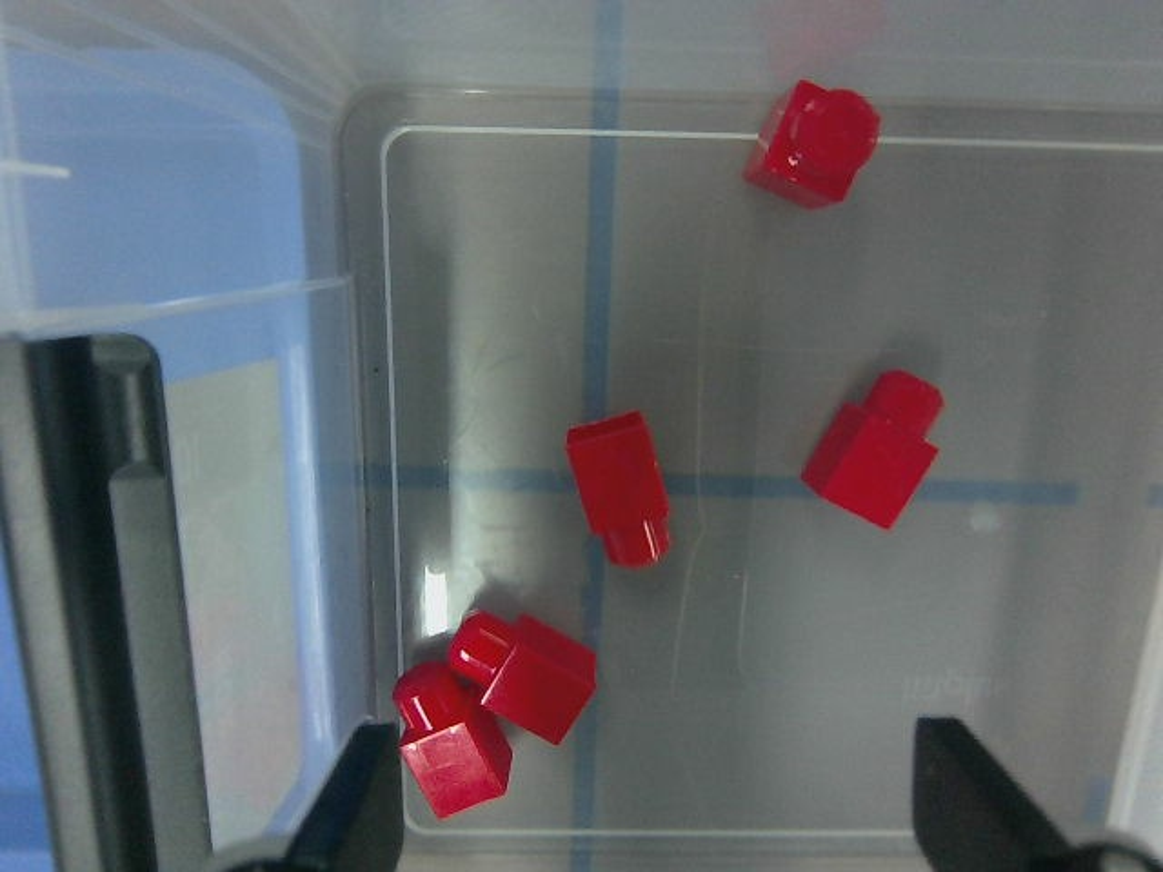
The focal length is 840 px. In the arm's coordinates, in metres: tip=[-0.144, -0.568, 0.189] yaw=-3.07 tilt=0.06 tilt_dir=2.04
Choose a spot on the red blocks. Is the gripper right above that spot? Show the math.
Red blocks: pixel (618, 480)
Spot straight below the gripper: (612, 523)
Gap right in the image ~ 0.002 m
Gap up in the image ~ 0.016 m
Image right, in the arm's axes = (cos(yaw), sin(yaw)) = (cos(-3.07), sin(-3.07)) = (-0.997, -0.072)
Image up, in the arm's axes = (-sin(yaw), cos(yaw)) = (0.072, -0.997)
Move = gap right * image right + gap up * image up = 0.002 * (-0.997, -0.072) + 0.016 * (0.072, -0.997) = (-0.001, -0.016) m
New position = tip + move = (-0.144, -0.568) + (-0.001, -0.016) = (-0.145, -0.584) m
Length of the move = sqrt((-0.001)**2 + (-0.016)**2) = 0.016 m
Lined up (within 0.02 m)? 0.016 < 0.02, so yes
